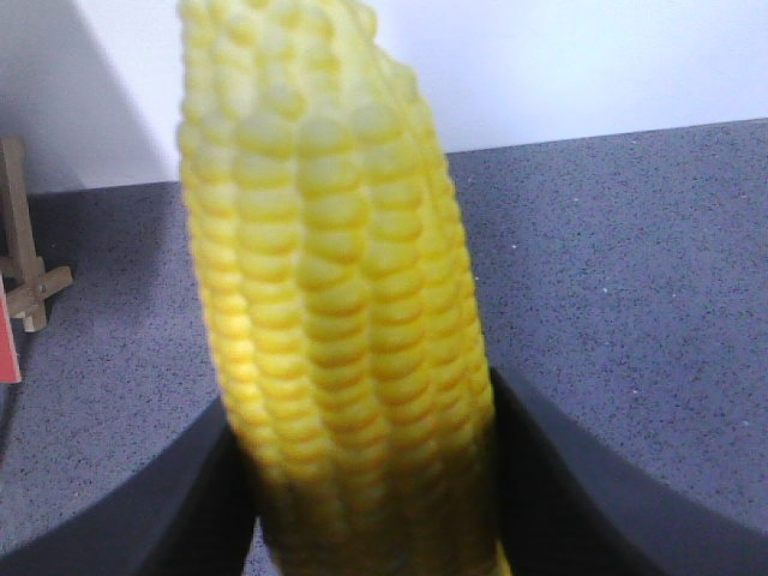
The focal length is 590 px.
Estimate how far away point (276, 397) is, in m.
0.087
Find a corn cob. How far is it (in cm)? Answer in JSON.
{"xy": [341, 300], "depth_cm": 8.1}
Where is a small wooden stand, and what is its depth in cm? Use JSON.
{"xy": [28, 259], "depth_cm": 51.7}
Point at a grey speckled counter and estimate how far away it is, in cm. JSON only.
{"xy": [623, 300], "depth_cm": 44.9}
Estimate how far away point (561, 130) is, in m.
0.525
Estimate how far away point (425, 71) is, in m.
0.473
